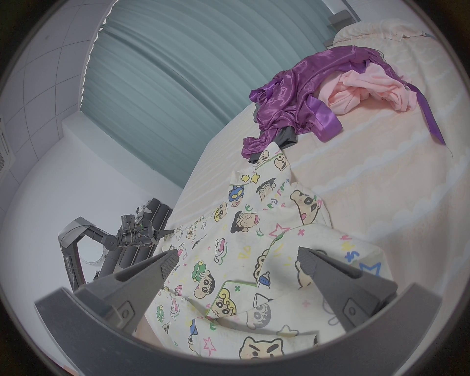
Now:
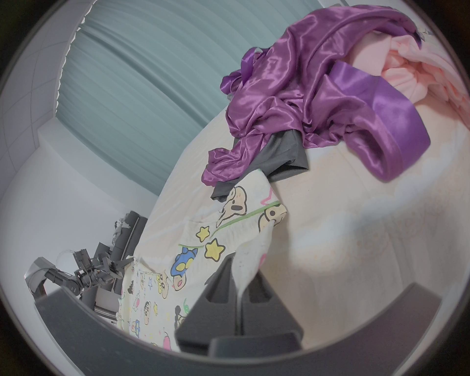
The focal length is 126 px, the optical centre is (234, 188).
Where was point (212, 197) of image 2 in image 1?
[249, 161]
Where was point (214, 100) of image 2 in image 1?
[236, 100]
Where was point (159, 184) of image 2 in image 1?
[180, 175]
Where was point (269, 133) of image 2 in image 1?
[280, 128]
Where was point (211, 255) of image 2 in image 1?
[253, 181]
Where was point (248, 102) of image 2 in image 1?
[270, 112]
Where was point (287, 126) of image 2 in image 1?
[287, 124]
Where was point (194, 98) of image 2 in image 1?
[218, 98]
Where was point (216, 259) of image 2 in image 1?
[255, 182]
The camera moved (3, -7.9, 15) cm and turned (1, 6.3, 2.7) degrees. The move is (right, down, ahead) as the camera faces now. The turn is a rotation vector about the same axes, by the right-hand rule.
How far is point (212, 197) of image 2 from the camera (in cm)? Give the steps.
Match in image 1: (249, 161)
Lens distortion: small
With the camera's turn undone = (249, 161) rotated by (-1, -6.3, -2.7) degrees = (234, 163)
Disparity in y = 163 - 197 = -34 px
Pixels from centre = 163 - 188 = -25 px
Depth = (focal length × move down - pixels from centre × move ahead) / disparity = (126 × (-7.9) - (-25) × 15) / (-34) = (-995.4 - (-375)) / (-34) = -620.4 / (-34) = 18.2 cm
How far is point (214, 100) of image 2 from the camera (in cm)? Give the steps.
Match in image 1: (236, 100)
Lens distortion: too large to triangulate
Depth by eye ≈ 106.1 cm
